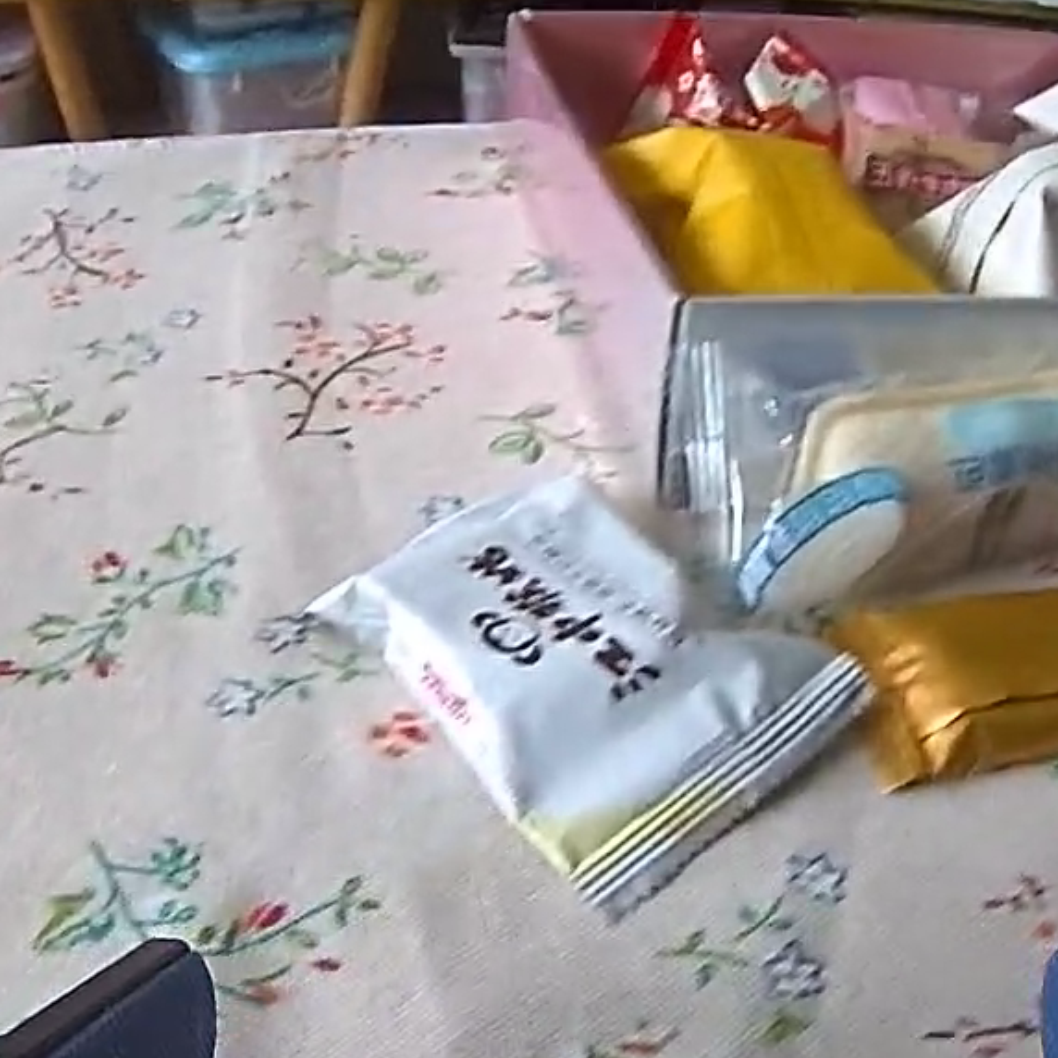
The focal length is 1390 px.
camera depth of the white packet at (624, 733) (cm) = 21.3
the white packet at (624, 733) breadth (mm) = 48
